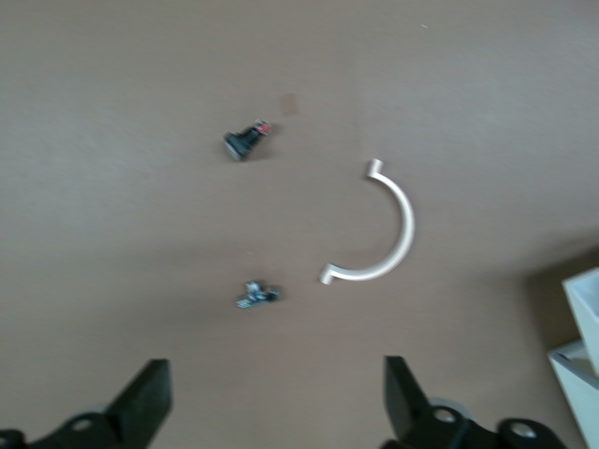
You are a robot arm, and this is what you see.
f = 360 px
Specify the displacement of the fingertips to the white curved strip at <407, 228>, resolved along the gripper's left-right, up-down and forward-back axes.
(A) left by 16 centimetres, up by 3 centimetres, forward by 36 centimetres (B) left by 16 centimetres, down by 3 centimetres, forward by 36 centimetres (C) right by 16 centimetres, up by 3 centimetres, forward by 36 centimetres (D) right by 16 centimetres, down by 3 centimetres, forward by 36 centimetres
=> C
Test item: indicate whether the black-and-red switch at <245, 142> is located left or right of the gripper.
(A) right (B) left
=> B
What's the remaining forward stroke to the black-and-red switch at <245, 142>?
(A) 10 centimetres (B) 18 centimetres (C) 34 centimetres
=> C
